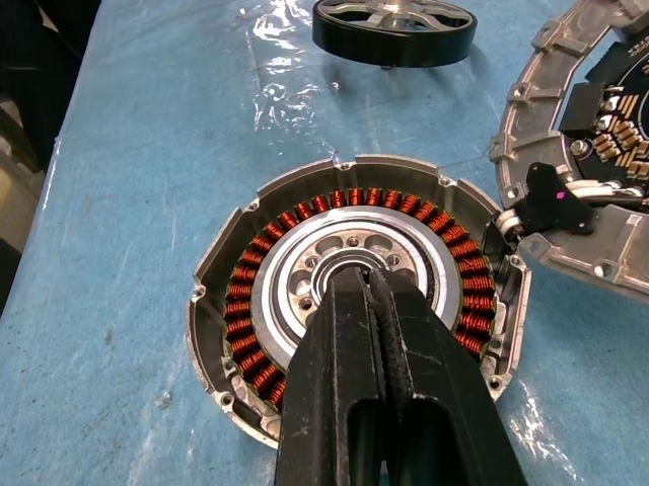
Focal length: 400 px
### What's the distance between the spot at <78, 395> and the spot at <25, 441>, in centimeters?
2 centimeters

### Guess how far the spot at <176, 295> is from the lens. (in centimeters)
16 centimeters

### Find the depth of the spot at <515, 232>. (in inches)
4 inches

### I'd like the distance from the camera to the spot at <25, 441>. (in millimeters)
135 millimeters

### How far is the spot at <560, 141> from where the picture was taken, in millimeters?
102 millimeters

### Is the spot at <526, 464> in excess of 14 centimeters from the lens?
no

